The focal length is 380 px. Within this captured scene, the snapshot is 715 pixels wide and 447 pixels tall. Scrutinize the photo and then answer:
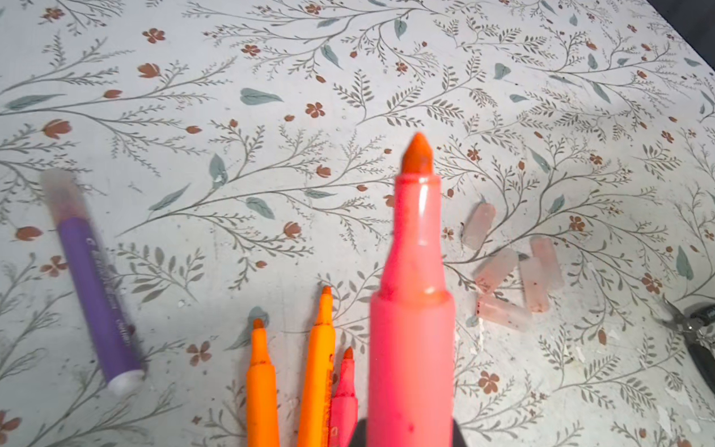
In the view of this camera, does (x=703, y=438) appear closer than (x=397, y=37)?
Yes

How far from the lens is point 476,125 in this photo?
0.346 metres

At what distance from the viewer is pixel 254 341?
0.216 meters

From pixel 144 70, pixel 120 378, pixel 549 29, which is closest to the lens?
pixel 120 378

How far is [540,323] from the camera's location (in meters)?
0.258

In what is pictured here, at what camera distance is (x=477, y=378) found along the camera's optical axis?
232mm

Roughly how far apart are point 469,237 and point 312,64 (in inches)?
7.90

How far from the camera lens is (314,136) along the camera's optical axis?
30.7cm

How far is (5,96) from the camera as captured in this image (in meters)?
0.280

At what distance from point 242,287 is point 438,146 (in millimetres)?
190

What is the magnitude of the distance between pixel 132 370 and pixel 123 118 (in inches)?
6.63

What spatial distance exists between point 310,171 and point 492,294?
156 millimetres

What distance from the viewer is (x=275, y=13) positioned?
37.3cm

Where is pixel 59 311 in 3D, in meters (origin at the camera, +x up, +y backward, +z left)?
(-0.043, -0.220, 0.153)

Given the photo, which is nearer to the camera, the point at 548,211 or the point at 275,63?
the point at 548,211

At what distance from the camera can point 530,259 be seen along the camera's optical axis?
0.267m

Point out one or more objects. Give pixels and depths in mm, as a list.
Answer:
- purple pen (94, 288): 216 mm
- pink-red pen (410, 353): 58 mm

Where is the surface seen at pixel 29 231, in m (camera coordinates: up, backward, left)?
(-0.004, -0.238, 0.181)
